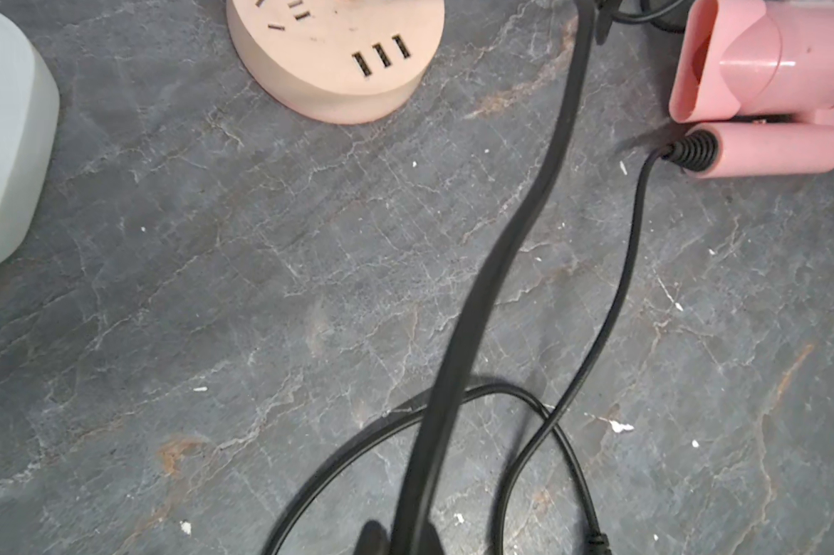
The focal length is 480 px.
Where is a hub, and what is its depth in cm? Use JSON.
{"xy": [312, 57], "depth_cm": 22.4}
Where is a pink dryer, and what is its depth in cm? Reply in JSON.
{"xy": [787, 57], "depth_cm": 28.9}
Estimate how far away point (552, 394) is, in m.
0.265
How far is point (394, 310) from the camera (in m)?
0.245
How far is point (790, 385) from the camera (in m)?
0.322
